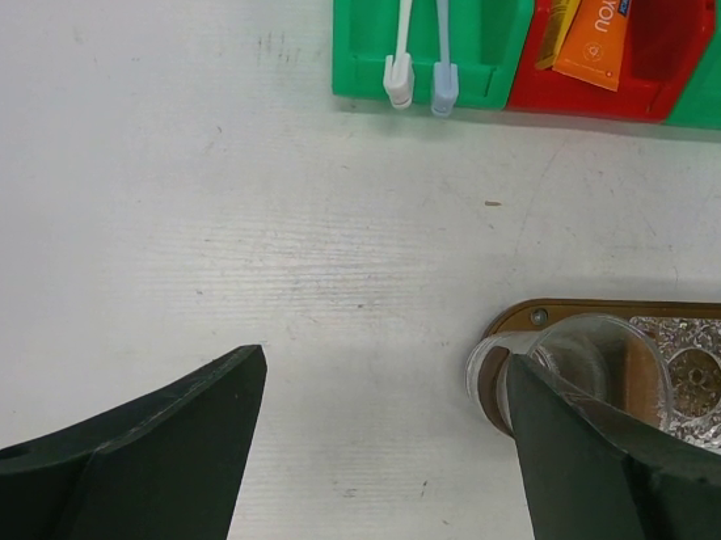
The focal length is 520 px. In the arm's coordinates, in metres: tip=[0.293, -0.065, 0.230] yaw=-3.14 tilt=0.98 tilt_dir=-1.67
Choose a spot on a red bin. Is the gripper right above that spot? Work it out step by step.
Red bin: pixel (673, 15)
Going straight down, the gripper lands at: (352, 351)
Error right in the picture: about 0.205 m
Error up in the picture: about 0.227 m
Picture right, in the arm's axes = (cos(yaw), sin(yaw)) = (cos(-3.14), sin(-3.14)) = (-1.000, -0.002)
Picture up, in the arm's axes = (-sin(yaw), cos(yaw)) = (0.002, -1.000)
Move = error right * picture right + error up * picture up = 0.205 * (-1.000, -0.002) + 0.227 * (0.002, -1.000) = (-0.205, -0.227) m
New position = tip + move = (0.293, -0.065) + (-0.205, -0.227) = (0.088, -0.292) m
Length of the move = sqrt((-0.205)^2 + (-0.227)^2) = 0.306 m
Lined up (within 0.02 m)? 0.306 >= 0.02, so no
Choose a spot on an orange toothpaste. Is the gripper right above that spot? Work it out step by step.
Orange toothpaste: pixel (594, 46)
Going straight down, the gripper lands at: (352, 351)
Error right in the picture: about 0.157 m
Error up in the picture: about 0.210 m
Picture right, in the arm's axes = (cos(yaw), sin(yaw)) = (cos(-3.14), sin(-3.14)) = (-1.000, -0.002)
Picture up, in the arm's axes = (-sin(yaw), cos(yaw)) = (0.002, -1.000)
Move = error right * picture right + error up * picture up = 0.157 * (-1.000, -0.002) + 0.210 * (0.002, -1.000) = (-0.157, -0.210) m
New position = tip + move = (0.293, -0.065) + (-0.157, -0.210) = (0.136, -0.275) m
Length of the move = sqrt((-0.157)^2 + (-0.210)^2) = 0.262 m
Lined up (within 0.02 m)? 0.262 >= 0.02, so no
